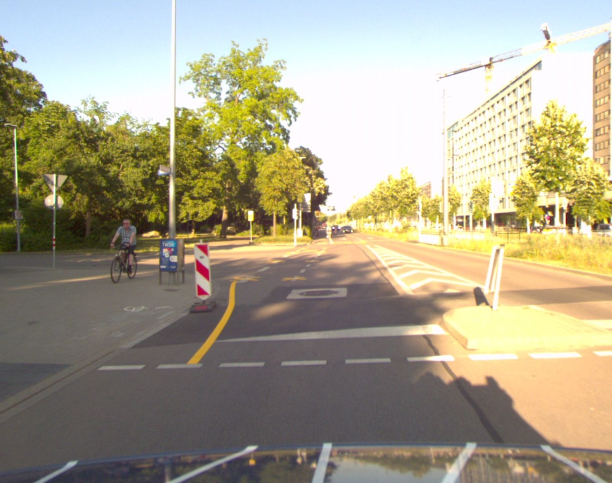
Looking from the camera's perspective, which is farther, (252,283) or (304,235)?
(304,235)

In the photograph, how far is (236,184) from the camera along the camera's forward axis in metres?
51.8

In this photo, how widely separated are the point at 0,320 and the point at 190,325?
3.48 m

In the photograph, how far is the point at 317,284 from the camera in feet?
39.5

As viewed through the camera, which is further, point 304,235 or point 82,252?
point 304,235

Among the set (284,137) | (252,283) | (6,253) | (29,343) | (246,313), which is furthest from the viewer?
(284,137)

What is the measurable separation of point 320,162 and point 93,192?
134 ft

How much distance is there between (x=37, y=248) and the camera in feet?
98.7

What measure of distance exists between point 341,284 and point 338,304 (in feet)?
9.90

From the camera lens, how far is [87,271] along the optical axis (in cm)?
1802

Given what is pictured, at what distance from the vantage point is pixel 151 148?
3187 cm

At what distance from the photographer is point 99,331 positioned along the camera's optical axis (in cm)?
728

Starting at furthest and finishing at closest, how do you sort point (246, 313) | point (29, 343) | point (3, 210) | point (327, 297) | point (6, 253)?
point (3, 210), point (6, 253), point (327, 297), point (246, 313), point (29, 343)

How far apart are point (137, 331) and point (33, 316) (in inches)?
101

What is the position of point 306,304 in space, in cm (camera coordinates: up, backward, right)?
(-134, -922, 6)

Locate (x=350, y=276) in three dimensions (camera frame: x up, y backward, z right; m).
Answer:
(-1.14, -13.73, 1.52)

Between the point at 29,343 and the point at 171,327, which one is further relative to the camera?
the point at 171,327

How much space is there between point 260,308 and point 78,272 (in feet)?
35.8

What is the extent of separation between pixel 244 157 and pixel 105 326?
118 ft

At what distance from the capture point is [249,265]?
59.7 ft

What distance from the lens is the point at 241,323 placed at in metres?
7.66

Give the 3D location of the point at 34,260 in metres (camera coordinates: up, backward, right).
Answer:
(-0.98, -24.19, -14.72)

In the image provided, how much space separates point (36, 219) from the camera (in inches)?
1190
